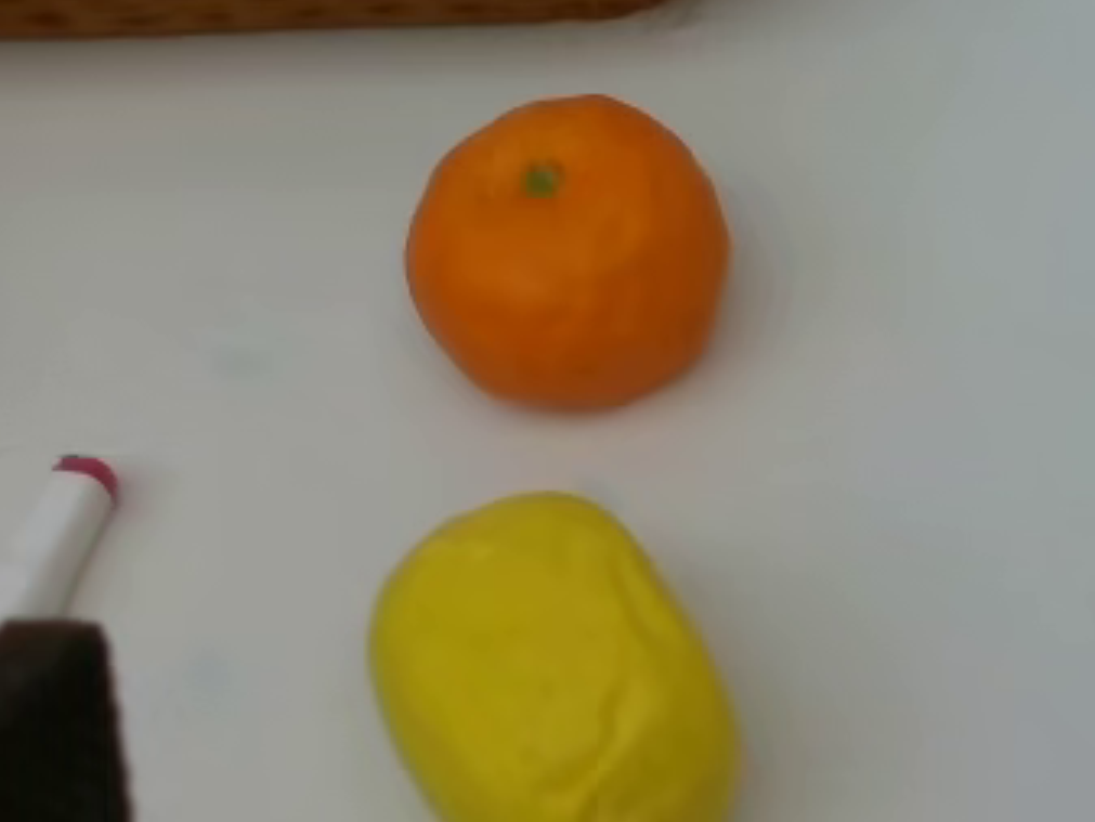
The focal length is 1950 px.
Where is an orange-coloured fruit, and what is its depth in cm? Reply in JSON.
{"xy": [570, 229], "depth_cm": 41.8}
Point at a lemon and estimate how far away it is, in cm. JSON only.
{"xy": [557, 709], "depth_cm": 34.5}
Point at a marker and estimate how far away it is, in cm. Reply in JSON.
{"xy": [37, 573], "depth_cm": 42.4}
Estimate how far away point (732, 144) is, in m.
0.509
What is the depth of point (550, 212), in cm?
42.0
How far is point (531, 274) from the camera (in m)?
0.415
